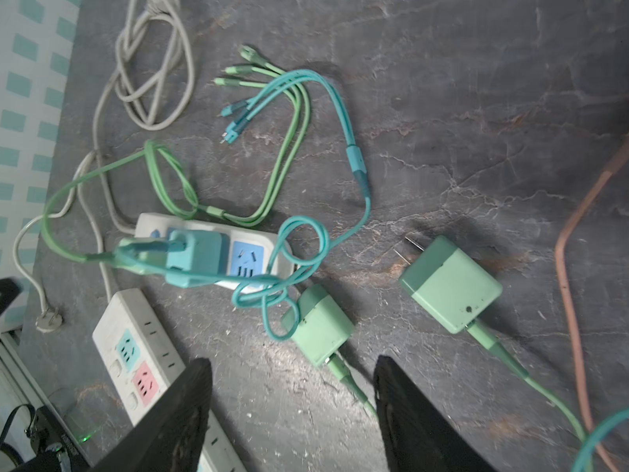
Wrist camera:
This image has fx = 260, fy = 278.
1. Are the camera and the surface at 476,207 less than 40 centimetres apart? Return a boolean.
True
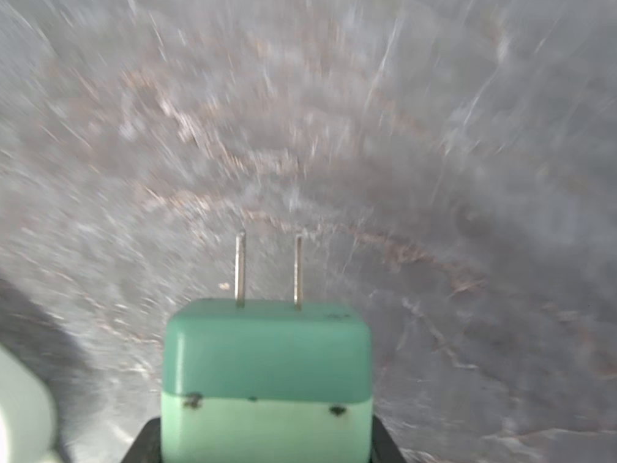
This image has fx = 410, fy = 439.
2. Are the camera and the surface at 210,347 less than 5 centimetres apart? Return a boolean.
False
